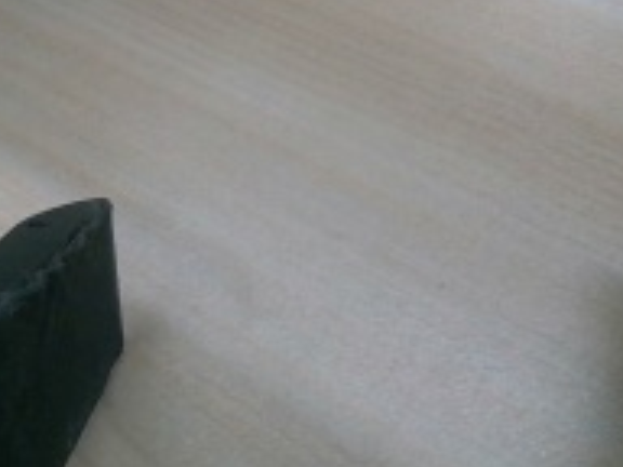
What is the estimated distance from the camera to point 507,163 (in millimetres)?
116

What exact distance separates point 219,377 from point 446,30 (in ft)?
0.243

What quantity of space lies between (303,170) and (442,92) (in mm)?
29

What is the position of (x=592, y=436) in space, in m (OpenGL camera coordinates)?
(0.039, -0.028, -0.098)

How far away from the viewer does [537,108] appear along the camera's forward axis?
0.395 feet

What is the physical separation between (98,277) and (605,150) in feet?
0.274

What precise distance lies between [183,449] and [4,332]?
4.1cm

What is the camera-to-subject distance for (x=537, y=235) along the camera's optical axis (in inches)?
4.35

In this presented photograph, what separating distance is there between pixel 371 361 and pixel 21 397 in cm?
5.1

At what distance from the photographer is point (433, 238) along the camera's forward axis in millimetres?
111

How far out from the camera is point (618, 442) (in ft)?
0.321

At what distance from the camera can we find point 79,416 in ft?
0.262

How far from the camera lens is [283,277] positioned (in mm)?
108

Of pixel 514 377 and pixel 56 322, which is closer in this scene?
pixel 56 322

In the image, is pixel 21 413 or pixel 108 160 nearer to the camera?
pixel 21 413

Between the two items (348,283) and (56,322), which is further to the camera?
(348,283)

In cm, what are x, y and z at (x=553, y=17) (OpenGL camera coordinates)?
(4.5, 4.0, -12.9)

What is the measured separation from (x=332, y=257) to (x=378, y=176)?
0.64 inches

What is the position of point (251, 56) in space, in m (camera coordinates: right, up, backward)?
(-0.011, 0.032, -0.126)

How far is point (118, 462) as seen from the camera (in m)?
0.098

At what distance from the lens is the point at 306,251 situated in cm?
11.0
